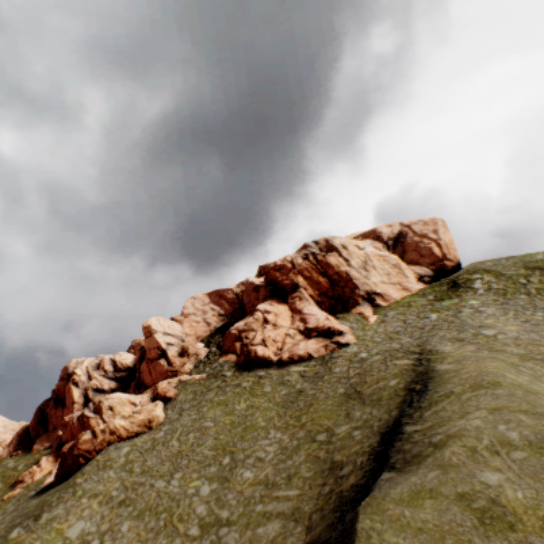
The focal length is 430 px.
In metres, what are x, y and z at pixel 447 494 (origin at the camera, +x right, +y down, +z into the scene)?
(5.49, 7.15, 13.82)

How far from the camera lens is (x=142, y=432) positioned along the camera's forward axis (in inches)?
1470

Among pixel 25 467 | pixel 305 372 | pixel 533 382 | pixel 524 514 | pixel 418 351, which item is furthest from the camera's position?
pixel 25 467

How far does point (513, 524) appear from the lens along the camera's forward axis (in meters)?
12.6

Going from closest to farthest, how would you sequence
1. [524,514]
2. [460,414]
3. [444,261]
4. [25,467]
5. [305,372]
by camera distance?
[524,514] → [460,414] → [305,372] → [25,467] → [444,261]

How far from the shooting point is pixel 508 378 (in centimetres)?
2309

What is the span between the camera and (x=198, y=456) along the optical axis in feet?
102

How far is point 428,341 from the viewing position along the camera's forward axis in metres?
38.9

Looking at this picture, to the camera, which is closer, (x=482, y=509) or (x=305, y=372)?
(x=482, y=509)

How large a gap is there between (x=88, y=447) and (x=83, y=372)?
2528 cm

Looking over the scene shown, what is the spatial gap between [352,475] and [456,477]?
7963mm

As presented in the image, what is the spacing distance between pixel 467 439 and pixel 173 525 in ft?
57.4

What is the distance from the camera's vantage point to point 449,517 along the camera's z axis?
42.2 feet

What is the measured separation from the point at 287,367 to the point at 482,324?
17771 mm

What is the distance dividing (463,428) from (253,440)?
1781cm

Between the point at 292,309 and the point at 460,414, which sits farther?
the point at 292,309

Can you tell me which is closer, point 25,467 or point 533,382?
point 533,382

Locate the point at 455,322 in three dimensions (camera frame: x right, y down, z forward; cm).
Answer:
(1677, 514, 4292)

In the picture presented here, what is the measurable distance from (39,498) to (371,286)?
42572 millimetres

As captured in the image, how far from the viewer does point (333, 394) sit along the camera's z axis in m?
35.2

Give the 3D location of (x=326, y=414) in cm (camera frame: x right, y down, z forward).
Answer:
(397, 1085, 3210)

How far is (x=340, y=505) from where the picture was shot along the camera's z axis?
63.3 feet

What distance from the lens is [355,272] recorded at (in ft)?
182
